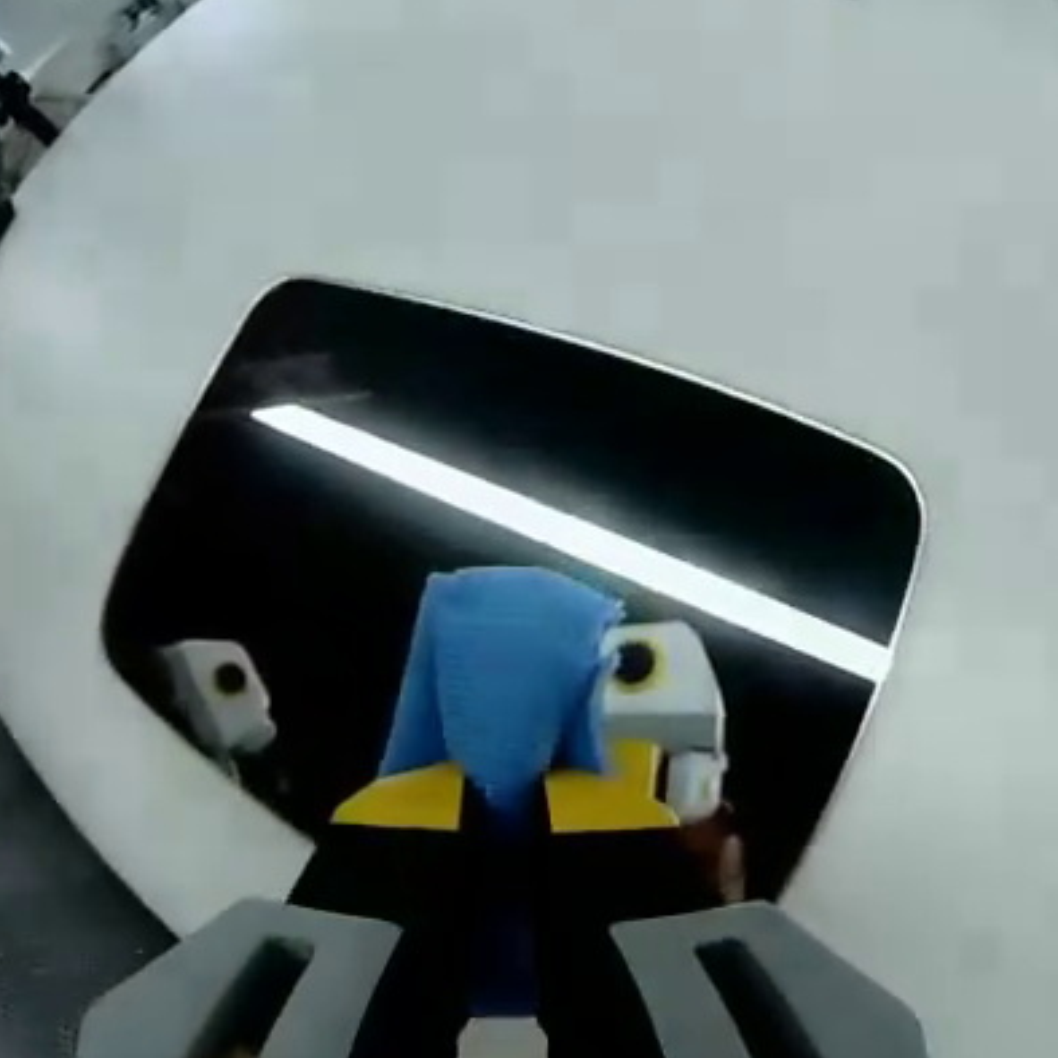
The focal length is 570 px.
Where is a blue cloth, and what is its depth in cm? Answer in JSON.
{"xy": [506, 669], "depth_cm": 10.6}
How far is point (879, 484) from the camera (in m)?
0.12
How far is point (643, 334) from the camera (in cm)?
15.6
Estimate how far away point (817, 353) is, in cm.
14.0
